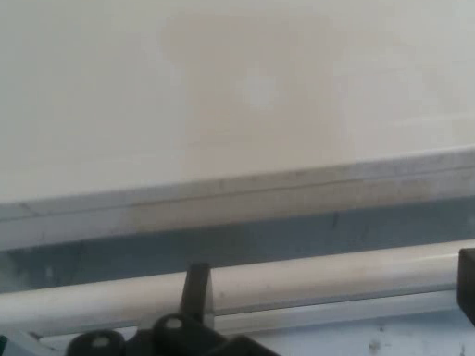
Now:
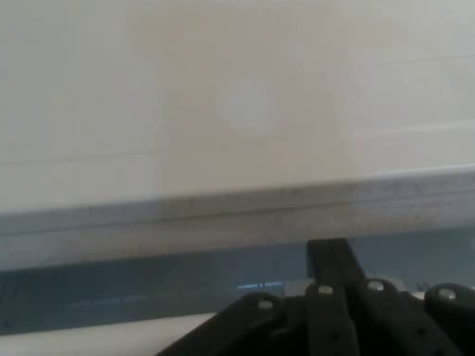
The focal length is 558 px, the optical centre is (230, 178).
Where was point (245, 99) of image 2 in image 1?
[261, 104]
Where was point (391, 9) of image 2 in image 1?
[377, 27]
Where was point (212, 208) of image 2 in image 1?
[237, 188]
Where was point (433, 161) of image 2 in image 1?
[406, 147]
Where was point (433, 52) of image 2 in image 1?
[410, 61]
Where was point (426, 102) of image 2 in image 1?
[402, 101]
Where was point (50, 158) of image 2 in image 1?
[115, 153]
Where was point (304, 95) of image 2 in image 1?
[306, 99]
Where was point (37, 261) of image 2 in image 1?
[106, 232]
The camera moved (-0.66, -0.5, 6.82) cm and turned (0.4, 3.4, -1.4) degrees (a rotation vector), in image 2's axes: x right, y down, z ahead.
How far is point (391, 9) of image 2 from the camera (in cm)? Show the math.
In image 1: (377, 27)
Lens distortion: small
With the camera's turn undone = (377, 27) rotated by (-0.4, -3.4, 1.4) degrees = (345, 36)
Shift in x = 345 - 391 = -46 px
Pixels from centre = 345 - 230 = 115 px
Depth = (focal length × move right - pixels from centre × move ahead) / shift = (558 × (-0.66) - 115 × 6.82) / (-46) = (-368.28 - 784.3) / (-46) = -1152.58 / (-46) = 25.1 cm
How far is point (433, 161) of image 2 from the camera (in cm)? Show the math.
In image 1: (406, 147)
Lens distortion: small
With the camera's turn undone = (406, 147) rotated by (-0.4, -3.4, 1.4) degrees = (371, 155)
Shift in x = 371 - 433 = -62 px
Pixels from centre = 371 - 230 = 141 px
Depth = (focal length × move right - pixels from centre × move ahead) / shift = (558 × (-0.66) - 141 × 6.82) / (-62) = (-368.28 - 961.62) / (-62) = -1329.9 / (-62) = 21.5 cm
